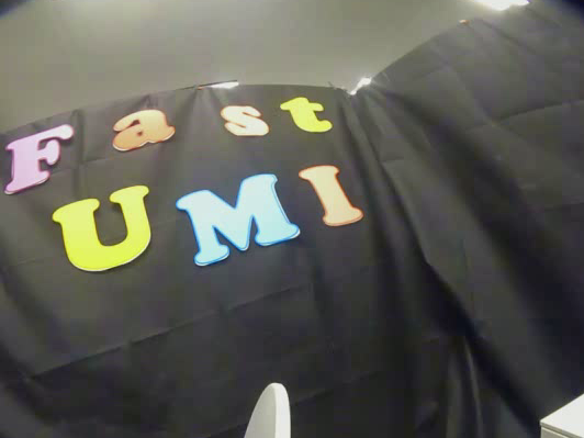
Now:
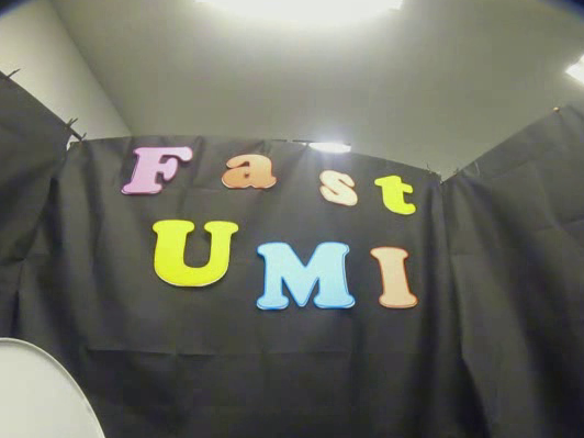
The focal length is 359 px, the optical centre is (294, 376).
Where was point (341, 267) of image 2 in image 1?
[274, 197]
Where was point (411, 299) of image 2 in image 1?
[355, 212]
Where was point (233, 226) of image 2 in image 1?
[142, 189]
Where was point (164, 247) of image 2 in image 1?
[72, 234]
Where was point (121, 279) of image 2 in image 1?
[38, 285]
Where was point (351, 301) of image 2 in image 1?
[295, 230]
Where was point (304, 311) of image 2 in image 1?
[249, 254]
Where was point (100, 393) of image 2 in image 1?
[66, 417]
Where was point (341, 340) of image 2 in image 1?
[298, 273]
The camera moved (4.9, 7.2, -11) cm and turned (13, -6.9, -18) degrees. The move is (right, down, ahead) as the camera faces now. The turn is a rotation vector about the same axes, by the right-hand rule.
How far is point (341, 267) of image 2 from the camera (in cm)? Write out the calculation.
In image 1: (274, 197)
Lens distortion: too large to triangulate
Depth ~ 131.2 cm
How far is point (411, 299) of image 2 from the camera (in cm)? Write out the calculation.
In image 1: (355, 212)
Lens distortion: too large to triangulate
Depth ~ 135.2 cm
